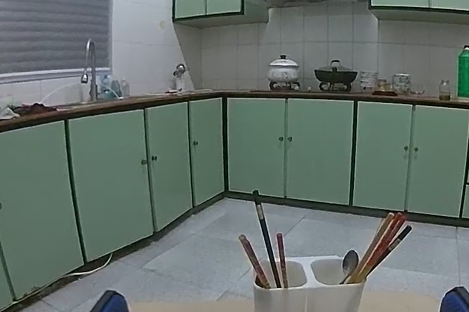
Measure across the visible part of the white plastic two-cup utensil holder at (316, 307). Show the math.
Real size ~ 14.1 cm
Opposite edges: (254, 307), (360, 301)
Apparent size = sqrt((360 - 254)**2 + (307 - 301)**2) = 106 px
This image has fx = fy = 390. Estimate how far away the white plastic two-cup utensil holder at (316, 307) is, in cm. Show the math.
Distance from the camera = focal length * real size / apparent size = 390 * 14.1 / 106 = 51.9 cm
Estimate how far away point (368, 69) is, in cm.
275.0
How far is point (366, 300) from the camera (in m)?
0.646
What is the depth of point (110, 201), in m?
1.765
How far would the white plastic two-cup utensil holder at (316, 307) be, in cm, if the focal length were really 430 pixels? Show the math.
Distance from the camera = focal length * real size / apparent size = 430 * 14.1 / 106 = 57.2 cm
